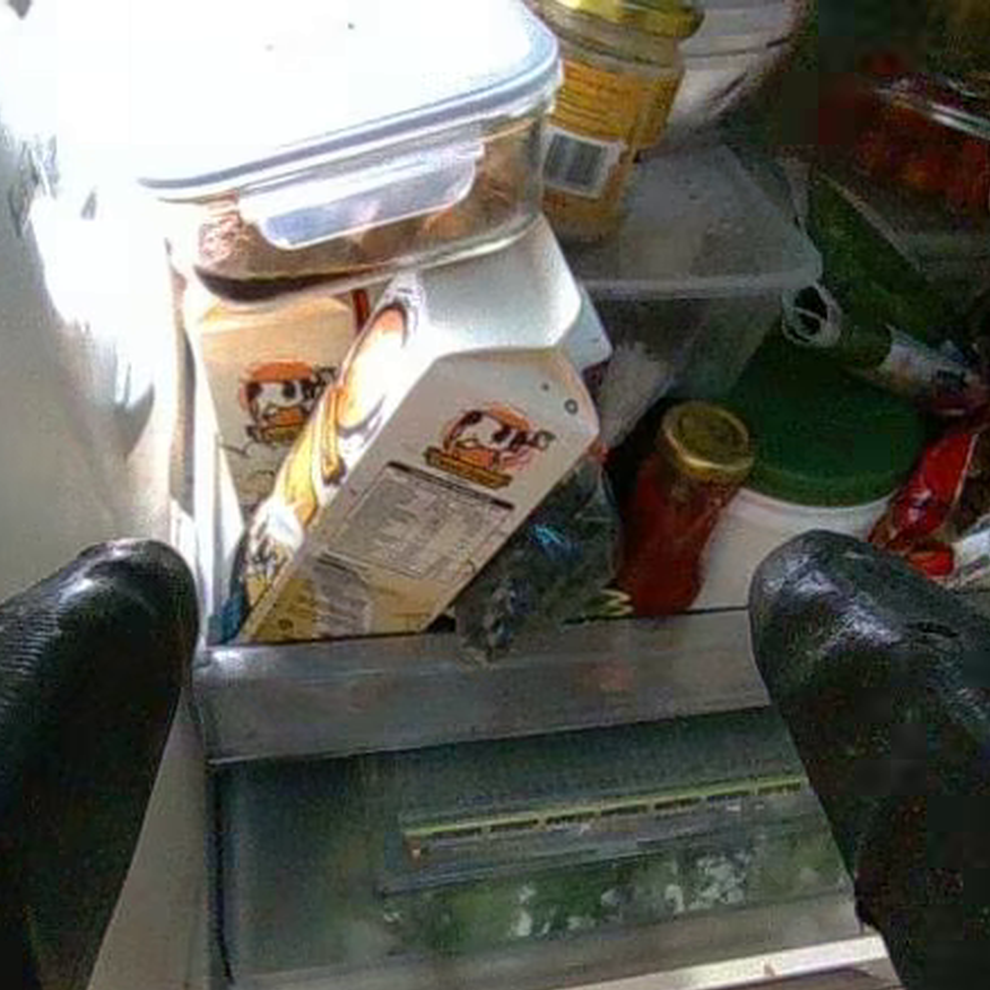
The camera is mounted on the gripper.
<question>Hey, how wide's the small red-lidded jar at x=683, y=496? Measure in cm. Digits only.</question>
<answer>3.8</answer>
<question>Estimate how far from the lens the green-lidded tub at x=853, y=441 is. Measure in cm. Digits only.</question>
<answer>38.0</answer>
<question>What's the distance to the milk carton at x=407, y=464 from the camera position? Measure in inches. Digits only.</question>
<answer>12.4</answer>
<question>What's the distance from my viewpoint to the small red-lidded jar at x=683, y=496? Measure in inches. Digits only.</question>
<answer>14.3</answer>
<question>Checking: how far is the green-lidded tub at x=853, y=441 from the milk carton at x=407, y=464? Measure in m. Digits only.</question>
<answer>0.195</answer>
